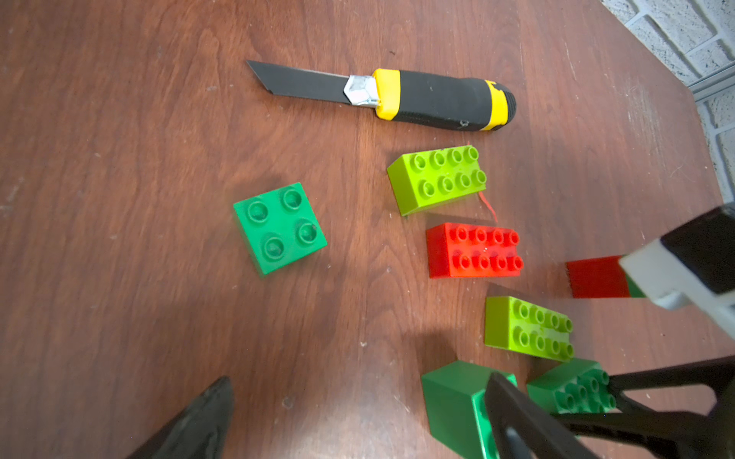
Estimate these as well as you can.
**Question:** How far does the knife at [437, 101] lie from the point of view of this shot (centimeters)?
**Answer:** 17.9 cm

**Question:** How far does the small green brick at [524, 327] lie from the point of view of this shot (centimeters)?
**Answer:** 17.0 cm

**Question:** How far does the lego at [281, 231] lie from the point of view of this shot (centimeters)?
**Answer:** 11.4 cm

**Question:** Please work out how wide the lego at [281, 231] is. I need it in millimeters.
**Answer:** 31 mm

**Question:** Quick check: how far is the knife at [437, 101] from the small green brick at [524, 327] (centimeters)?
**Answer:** 15.5 cm

